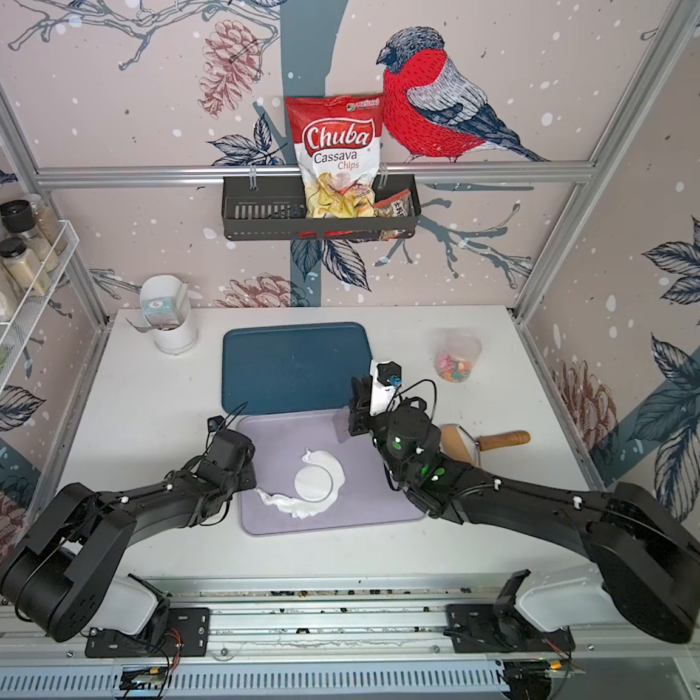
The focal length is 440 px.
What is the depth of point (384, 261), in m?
1.175
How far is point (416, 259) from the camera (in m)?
1.172
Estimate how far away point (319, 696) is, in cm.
69.4
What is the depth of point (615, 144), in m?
0.880
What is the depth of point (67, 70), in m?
0.798
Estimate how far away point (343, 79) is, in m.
0.842
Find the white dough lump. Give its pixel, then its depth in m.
(301, 508), 0.868 m
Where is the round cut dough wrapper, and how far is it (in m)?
(313, 483), 0.911 m
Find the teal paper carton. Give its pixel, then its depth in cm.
(161, 311), 106.2 cm
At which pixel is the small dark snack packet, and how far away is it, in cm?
(399, 204), 87.2 cm
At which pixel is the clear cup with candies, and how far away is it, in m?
(456, 353), 1.038 m
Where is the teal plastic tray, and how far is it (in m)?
(269, 369), 1.097 m
